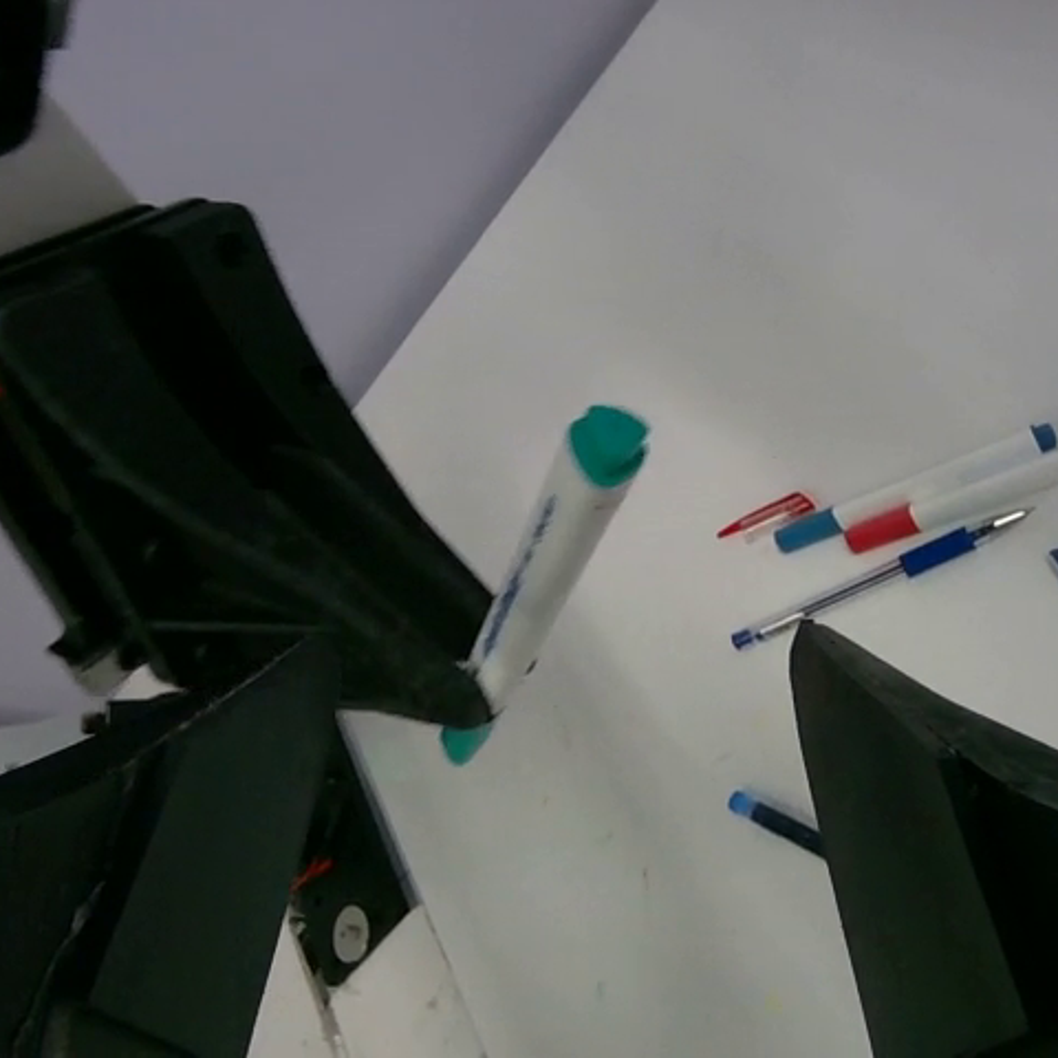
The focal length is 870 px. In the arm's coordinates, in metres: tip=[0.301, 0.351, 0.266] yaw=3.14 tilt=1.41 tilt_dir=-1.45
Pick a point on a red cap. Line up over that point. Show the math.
Red cap: at (889, 527)
Going straight down, the gripper lands at: (974, 832)
Error right in the picture ≈ -0.006 m
Error up in the picture ≈ 0.123 m
Picture right, in the arm's axes = (cos(yaw), sin(yaw)) = (cos(3.14), sin(3.14)) = (-1.000, 0.002)
Picture up, in the arm's axes = (-sin(yaw), cos(yaw)) = (-0.002, -1.000)
Move = error right × picture right + error up × picture up = -0.006 × (-1.000, 0.002) + 0.123 × (-0.002, -1.000) = (0.006, -0.123) m
New position = tip + move = (0.301, 0.351) + (0.006, -0.123) = (0.307, 0.228) m
Distance to move = √(0.006² + (-0.123)²) = 0.123 m
Already lined up (within 0.02 m)? 0.123 ≥ 0.02, so no
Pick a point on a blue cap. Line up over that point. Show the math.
Blue cap: at (816, 527)
Going straight down, the gripper lands at: (974, 832)
Error right in the picture ≈ -0.038 m
Error up in the picture ≈ 0.134 m
Picture right, in the arm's axes = (cos(yaw), sin(yaw)) = (cos(3.14), sin(3.14)) = (-1.000, 0.002)
Picture up, in the arm's axes = (-sin(yaw), cos(yaw)) = (-0.002, -1.000)
Move = error right × picture right + error up × picture up = -0.038 × (-1.000, 0.002) + 0.134 × (-0.002, -1.000) = (0.038, -0.134) m
New position = tip + move = (0.301, 0.351) + (0.038, -0.134) = (0.339, 0.217) m
Distance to move = √(0.038² + (-0.134)²) = 0.139 m
Already lined up (within 0.02 m)? 0.139 ≥ 0.02, so no
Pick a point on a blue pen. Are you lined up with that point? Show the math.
Blue pen: at (957, 541)
Going straight down, the gripper lands at: (974, 832)
Error right in the picture ≈ 0.019 m
Error up in the picture ≈ 0.108 m
Picture right, in the arm's axes = (cos(yaw), sin(yaw)) = (cos(3.14), sin(3.14)) = (-1.000, 0.002)
Picture up, in the arm's axes = (-sin(yaw), cos(yaw)) = (-0.002, -1.000)
Move = error right × picture right + error up × picture up = 0.019 × (-1.000, 0.002) + 0.108 × (-0.002, -1.000) = (-0.019, -0.108) m
New position = tip + move = (0.301, 0.351) + (-0.019, -0.108) = (0.282, 0.243) m
Distance to move = √((-0.019)² + (-0.108)²) = 0.110 m
Lined up (within 0.02 m)? 0.110 ≥ 0.02, so no
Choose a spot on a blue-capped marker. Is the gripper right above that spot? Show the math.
Blue-capped marker: at (1032, 441)
Going straight down, the gripper lands at: (974, 832)
Error right in the picture ≈ 0.056 m
Error up in the picture ≈ 0.139 m
Picture right, in the arm's axes = (cos(yaw), sin(yaw)) = (cos(3.14), sin(3.14)) = (-1.000, 0.002)
Picture up, in the arm's axes = (-sin(yaw), cos(yaw)) = (-0.002, -1.000)
Move = error right × picture right + error up × picture up = 0.056 × (-1.000, 0.002) + 0.139 × (-0.002, -1.000) = (-0.056, -0.139) m
New position = tip + move = (0.301, 0.351) + (-0.056, -0.139) = (0.245, 0.212) m
Distance to move = √((-0.056)² + (-0.139)²) = 0.150 m
Lined up (within 0.02 m)? 0.150 ≥ 0.02, so no
